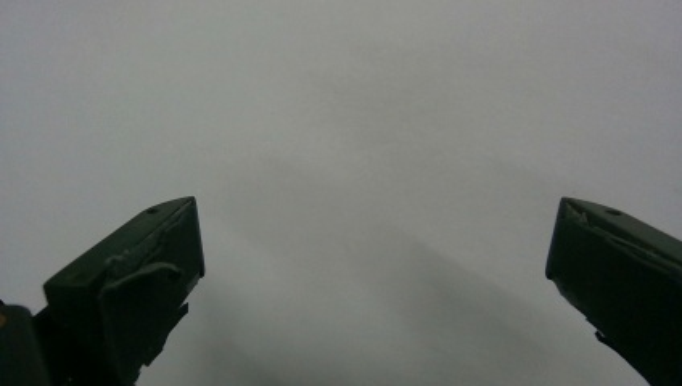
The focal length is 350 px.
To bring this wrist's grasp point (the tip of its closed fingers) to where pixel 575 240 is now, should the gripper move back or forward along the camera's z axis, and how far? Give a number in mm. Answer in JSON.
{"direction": "back", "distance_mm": 36}

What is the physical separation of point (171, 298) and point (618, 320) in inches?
3.62

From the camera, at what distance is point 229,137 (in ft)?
0.569

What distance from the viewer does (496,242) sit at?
0.469 feet

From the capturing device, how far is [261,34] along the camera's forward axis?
193 mm

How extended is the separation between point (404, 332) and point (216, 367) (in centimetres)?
7.7

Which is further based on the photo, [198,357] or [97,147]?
[97,147]

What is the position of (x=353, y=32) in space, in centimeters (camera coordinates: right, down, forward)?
(0.7, -8.5, 18.6)

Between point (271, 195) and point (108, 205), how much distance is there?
81 millimetres

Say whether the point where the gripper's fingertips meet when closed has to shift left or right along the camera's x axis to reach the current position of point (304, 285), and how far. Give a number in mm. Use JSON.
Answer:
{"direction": "left", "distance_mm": 24}

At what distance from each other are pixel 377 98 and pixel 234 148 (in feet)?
0.243

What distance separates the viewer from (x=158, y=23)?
0.206m

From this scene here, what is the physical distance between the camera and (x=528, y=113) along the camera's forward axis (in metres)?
0.159

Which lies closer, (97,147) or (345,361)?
(345,361)

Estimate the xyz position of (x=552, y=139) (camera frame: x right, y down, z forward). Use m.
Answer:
(0.094, -0.024, 0.153)

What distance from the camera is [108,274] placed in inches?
2.32

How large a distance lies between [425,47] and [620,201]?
0.364 ft

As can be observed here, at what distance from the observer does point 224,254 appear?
0.154 meters

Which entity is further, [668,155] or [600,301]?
[668,155]

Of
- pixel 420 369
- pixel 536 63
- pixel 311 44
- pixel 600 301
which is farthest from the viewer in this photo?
pixel 311 44

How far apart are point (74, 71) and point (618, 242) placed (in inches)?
10.18

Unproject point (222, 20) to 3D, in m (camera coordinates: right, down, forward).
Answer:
(-0.068, -0.100, 0.201)

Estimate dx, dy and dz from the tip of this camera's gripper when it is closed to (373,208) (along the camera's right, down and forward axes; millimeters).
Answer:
(6, 0, 41)

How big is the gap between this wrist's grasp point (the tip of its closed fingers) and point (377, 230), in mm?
39

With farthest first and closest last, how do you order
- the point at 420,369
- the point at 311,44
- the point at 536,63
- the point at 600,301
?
the point at 311,44
the point at 536,63
the point at 420,369
the point at 600,301

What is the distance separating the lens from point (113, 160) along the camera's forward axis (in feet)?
0.578

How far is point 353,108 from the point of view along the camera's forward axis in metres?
0.170
